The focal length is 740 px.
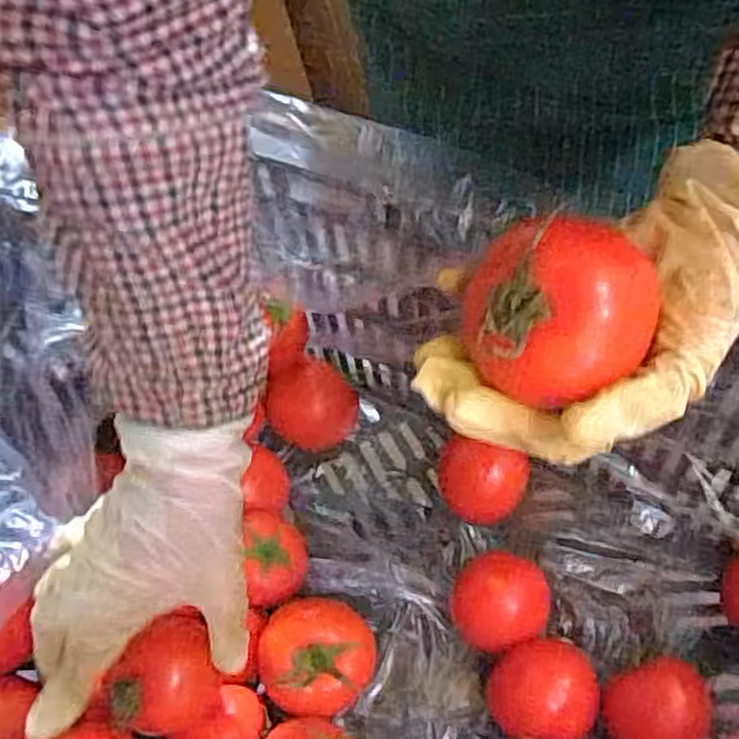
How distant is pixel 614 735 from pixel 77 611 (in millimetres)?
311

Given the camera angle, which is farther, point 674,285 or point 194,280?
point 194,280

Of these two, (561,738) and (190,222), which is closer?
(190,222)

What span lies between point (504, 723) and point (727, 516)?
18.6cm

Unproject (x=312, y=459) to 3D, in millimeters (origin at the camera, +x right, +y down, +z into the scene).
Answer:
(-41, 71, 569)

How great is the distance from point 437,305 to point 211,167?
17.3cm

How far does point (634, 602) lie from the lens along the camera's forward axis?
0.46m

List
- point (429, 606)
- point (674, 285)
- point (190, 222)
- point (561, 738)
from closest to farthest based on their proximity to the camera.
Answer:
point (674, 285) → point (190, 222) → point (561, 738) → point (429, 606)

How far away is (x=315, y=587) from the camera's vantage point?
0.51m

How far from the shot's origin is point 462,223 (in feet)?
1.31

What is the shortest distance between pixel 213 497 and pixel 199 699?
0.12m

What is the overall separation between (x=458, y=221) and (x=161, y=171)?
151mm

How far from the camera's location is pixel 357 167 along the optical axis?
0.42 meters

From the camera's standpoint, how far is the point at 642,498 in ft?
1.55

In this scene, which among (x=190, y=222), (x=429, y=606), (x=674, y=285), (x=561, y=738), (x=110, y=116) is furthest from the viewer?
(x=429, y=606)

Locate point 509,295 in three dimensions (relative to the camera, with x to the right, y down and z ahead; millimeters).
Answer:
(51, -25, 270)

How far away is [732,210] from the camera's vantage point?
0.905 ft

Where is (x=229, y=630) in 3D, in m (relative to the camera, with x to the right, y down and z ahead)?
(-0.074, 0.142, 0.395)

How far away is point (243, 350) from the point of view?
1.202 ft

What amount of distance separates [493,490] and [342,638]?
0.14m

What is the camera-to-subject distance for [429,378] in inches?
11.35

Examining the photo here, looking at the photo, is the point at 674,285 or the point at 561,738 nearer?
the point at 674,285

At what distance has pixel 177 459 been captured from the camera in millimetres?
368
